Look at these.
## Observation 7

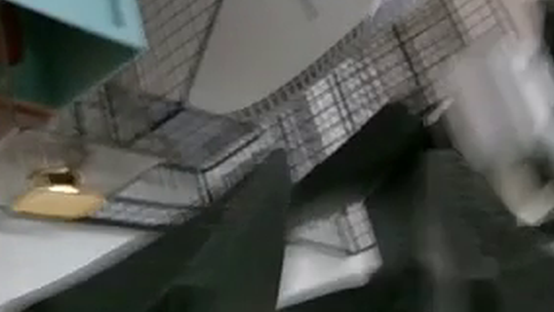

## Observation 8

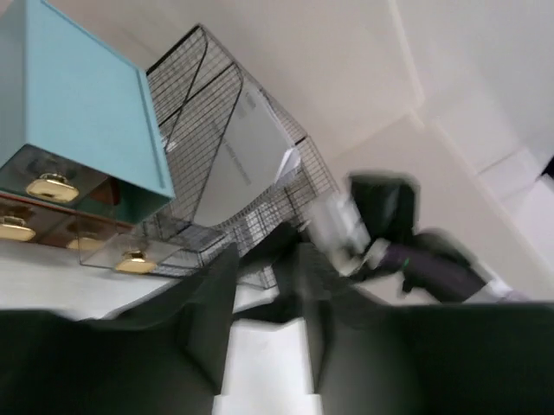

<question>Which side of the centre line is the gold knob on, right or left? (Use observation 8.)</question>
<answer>left</answer>
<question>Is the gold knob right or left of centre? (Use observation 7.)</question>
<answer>left</answer>
